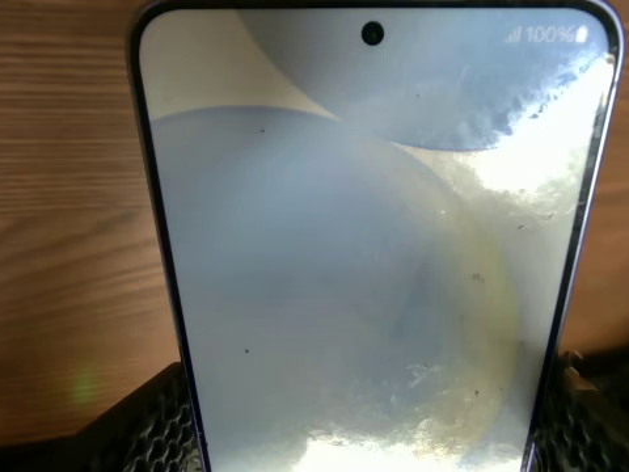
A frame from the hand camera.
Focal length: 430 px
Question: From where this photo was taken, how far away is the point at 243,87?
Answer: 7.0 centimeters

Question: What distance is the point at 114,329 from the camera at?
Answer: 27.4 centimeters

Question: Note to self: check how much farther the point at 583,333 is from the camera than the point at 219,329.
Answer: 28.5 centimeters

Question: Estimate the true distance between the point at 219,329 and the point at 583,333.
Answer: 39.8 centimeters

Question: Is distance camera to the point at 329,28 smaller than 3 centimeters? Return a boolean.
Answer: false

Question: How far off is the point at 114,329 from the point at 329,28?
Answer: 26.0 centimeters

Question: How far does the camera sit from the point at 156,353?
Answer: 29.5 centimeters

